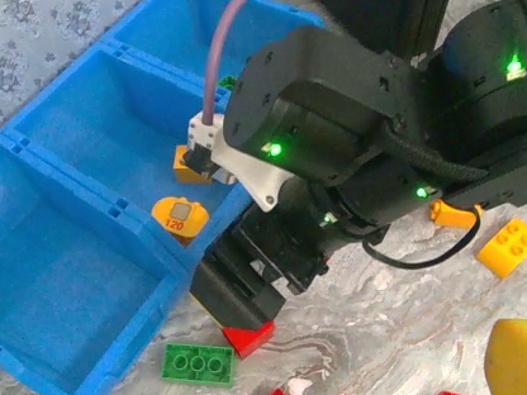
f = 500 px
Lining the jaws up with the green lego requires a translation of 1.2 inches left and 11.5 inches down.
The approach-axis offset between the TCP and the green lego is 10.4 inches.
